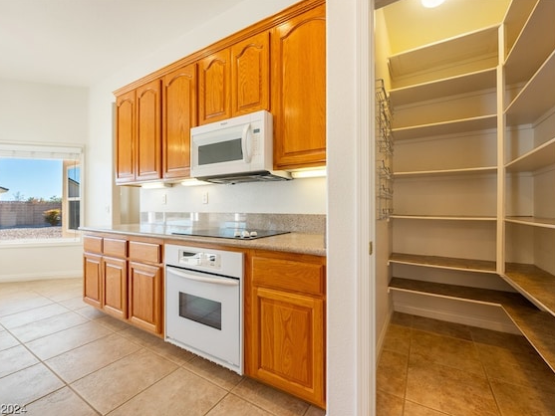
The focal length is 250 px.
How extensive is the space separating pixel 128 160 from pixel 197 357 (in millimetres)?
2068

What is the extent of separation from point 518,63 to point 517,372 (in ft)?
6.81

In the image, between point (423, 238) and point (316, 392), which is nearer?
point (316, 392)

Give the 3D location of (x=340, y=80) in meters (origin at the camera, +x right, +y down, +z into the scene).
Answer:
(0.29, -0.58, 1.11)

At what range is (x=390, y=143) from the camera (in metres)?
2.08

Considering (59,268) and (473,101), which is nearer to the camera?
(473,101)

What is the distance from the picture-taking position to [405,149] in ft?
7.88

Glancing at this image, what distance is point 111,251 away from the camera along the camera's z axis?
2211mm

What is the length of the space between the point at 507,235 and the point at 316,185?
5.45 ft

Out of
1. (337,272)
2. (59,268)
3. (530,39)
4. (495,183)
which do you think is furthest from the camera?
(59,268)

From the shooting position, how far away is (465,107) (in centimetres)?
216

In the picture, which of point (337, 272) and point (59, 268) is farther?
point (59, 268)

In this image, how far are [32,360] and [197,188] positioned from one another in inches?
68.5

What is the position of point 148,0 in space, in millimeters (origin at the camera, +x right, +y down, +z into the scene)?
(-1122, -1829, 2255)

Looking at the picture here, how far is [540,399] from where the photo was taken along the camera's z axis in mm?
1287

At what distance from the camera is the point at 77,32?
270 cm

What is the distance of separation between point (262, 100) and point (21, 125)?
13.3 feet

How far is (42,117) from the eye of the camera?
3.80 m

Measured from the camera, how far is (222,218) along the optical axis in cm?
242

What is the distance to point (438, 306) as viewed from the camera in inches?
88.1

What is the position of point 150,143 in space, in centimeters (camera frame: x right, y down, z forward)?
(-121, -62, 246)

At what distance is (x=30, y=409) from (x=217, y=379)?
949mm

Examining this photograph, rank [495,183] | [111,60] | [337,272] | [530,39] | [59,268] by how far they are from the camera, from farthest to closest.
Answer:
[59,268], [111,60], [495,183], [530,39], [337,272]
